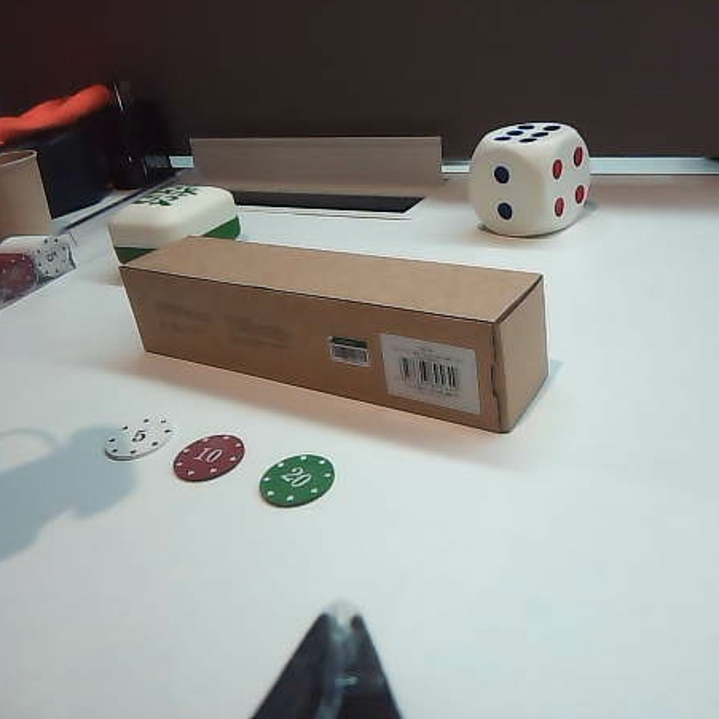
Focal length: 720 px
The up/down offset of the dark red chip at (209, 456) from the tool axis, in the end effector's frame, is 0.186 meters down.
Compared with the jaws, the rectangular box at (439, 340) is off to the right.
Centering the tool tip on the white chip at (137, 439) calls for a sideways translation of 0.156 meters to the left.
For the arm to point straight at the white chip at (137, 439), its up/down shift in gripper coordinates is 0.195 meters down.
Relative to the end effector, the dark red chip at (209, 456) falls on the left.
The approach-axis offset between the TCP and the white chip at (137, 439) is 0.268 meters.
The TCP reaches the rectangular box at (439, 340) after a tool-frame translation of 0.020 meters to the right, 0.120 meters down and 0.261 meters forward.
